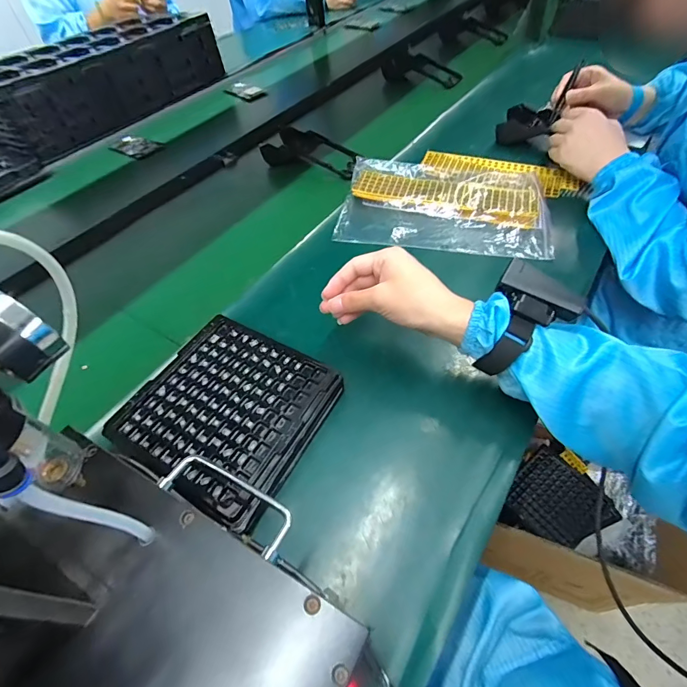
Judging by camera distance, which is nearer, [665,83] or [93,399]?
[93,399]

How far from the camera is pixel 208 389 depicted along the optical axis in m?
0.38

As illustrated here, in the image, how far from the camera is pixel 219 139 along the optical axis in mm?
1175

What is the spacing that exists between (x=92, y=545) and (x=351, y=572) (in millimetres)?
181

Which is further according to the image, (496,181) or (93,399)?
(496,181)

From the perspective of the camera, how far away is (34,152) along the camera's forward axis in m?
0.82

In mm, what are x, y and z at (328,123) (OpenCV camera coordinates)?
(-38, -573, 1011)

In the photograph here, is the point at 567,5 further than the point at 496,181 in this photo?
Yes

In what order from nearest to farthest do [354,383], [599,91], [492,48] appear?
[354,383] < [599,91] < [492,48]

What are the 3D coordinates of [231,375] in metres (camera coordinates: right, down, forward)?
(-0.111, 0.032, 0.384)

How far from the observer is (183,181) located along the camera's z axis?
0.72 m

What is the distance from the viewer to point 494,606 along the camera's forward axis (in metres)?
0.44

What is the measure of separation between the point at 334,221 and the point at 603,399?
0.41 m

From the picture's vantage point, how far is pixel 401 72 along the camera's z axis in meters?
0.95

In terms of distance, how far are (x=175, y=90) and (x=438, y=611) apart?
4.061ft

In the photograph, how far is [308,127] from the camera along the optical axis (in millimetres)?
1010

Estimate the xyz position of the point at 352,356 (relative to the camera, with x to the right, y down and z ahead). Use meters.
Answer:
(0.010, 0.014, 0.436)

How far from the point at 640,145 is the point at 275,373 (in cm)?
73.6

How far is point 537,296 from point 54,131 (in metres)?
1.03

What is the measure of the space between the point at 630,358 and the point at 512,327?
8.7 cm

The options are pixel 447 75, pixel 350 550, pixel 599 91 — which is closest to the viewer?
pixel 350 550

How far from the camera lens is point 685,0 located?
439mm

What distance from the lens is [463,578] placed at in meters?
0.29
